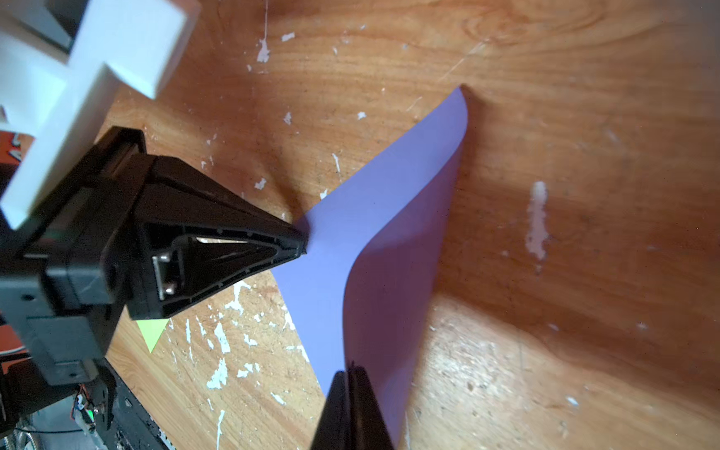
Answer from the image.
[request] Give me the range from the camera to point (358, 13). (Unit: meters) Return JSON.
[reply] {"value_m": 0.141}
[request] Distance of point (523, 275) from the lens (meters)? Return JSON.
[reply] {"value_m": 0.116}
[request] closest to cam between point (491, 413) and point (226, 10)? Return JSON.
[reply] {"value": "point (491, 413)"}
[request] Checking: how far is point (129, 176) from my camera right now (meters)? Return JSON.
[reply] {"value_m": 0.120}
[request] Find the distance between point (491, 413) and point (242, 350). (Unit: meters) Return JSON.
[reply] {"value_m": 0.168}
